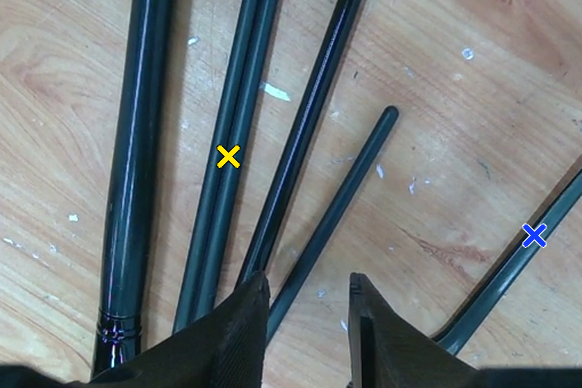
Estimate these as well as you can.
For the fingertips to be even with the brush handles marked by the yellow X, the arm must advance 1 in.
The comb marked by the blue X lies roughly 3 in from the fingertips.
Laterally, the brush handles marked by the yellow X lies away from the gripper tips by 1 in to the left.
